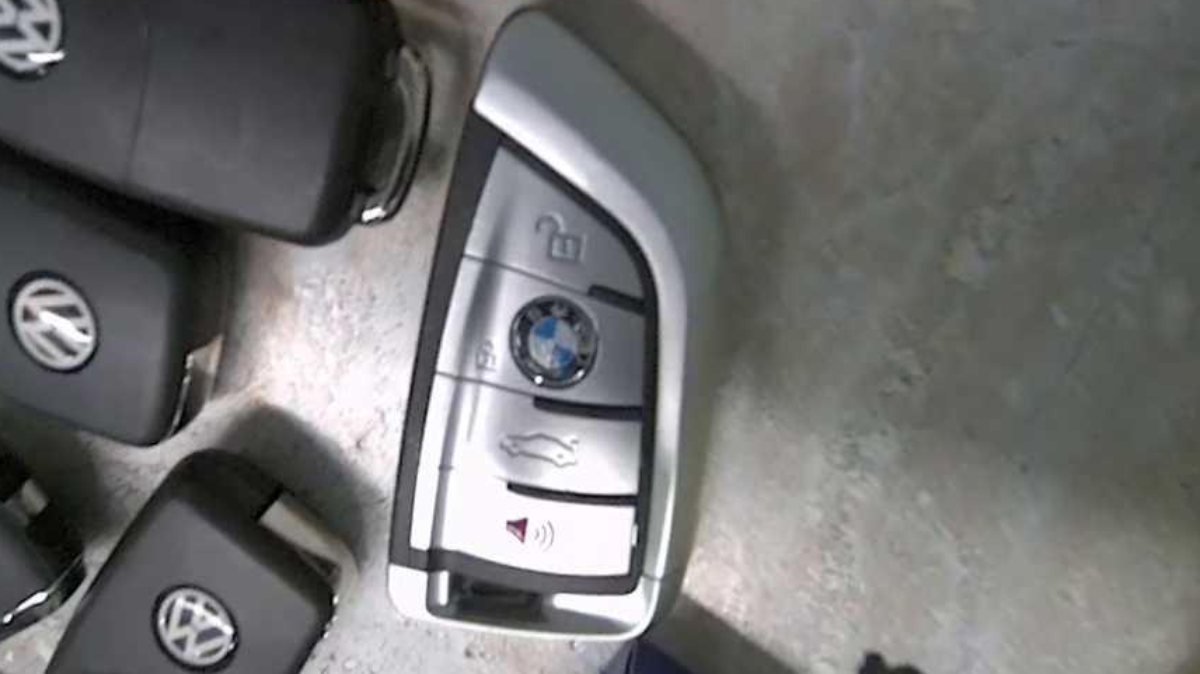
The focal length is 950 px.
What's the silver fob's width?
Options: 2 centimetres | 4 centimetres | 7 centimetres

4 centimetres

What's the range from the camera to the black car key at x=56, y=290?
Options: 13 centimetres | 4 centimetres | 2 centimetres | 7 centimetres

13 centimetres

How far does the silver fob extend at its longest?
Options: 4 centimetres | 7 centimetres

7 centimetres

